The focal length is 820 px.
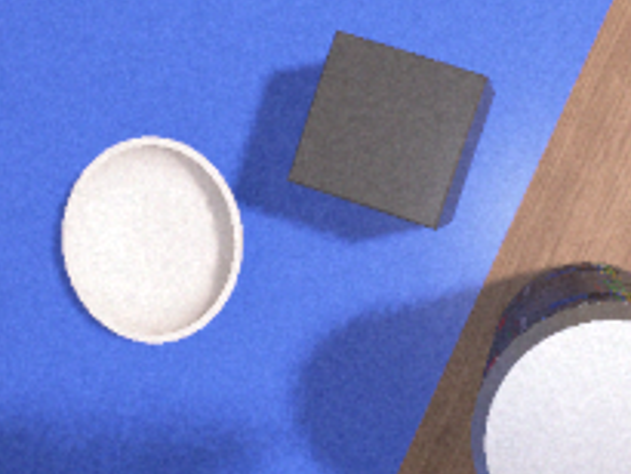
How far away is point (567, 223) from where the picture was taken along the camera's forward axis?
0.30 meters

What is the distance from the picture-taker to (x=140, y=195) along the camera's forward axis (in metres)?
0.34

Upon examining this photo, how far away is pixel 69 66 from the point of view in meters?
0.35

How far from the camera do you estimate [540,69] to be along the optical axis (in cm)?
29.9

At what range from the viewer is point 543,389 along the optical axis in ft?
0.65

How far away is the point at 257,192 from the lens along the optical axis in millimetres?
332

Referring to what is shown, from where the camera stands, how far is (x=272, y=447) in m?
0.34
